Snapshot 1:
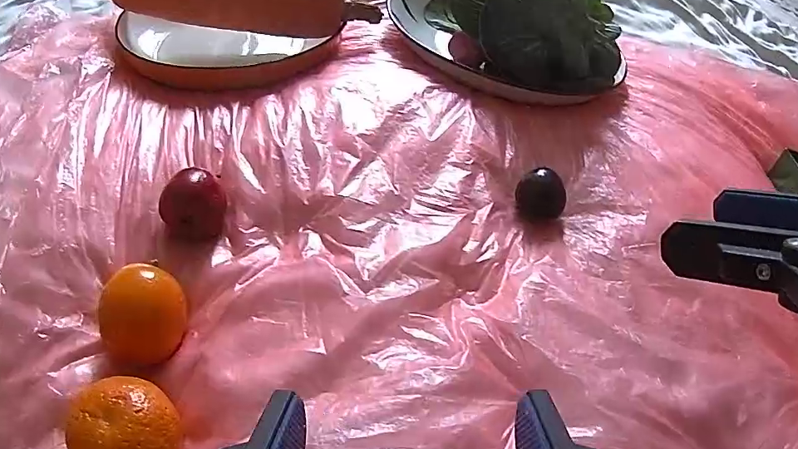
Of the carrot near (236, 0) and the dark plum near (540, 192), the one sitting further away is the carrot.
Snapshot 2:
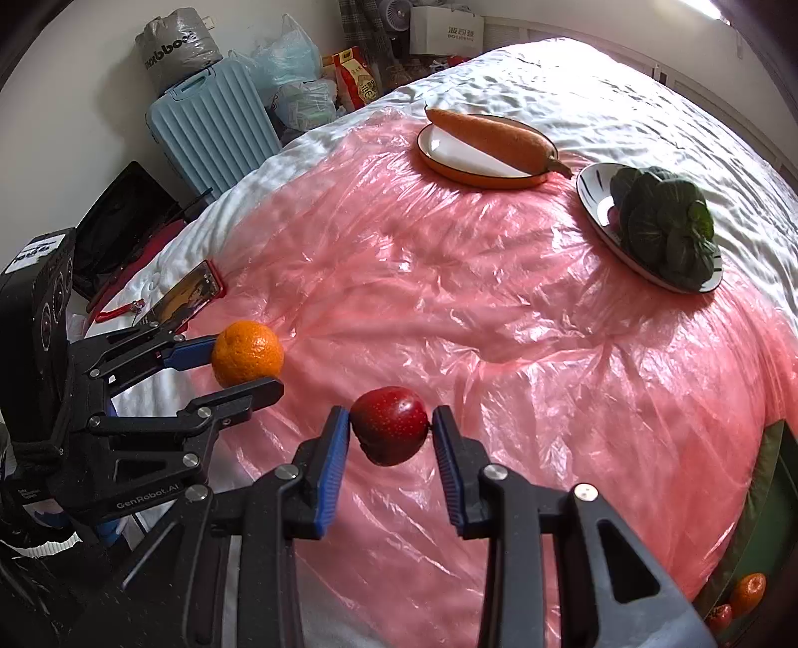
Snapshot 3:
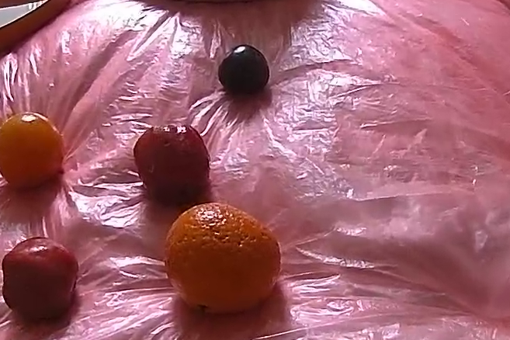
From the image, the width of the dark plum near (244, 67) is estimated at 28 mm.
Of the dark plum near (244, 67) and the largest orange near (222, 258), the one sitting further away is the dark plum.
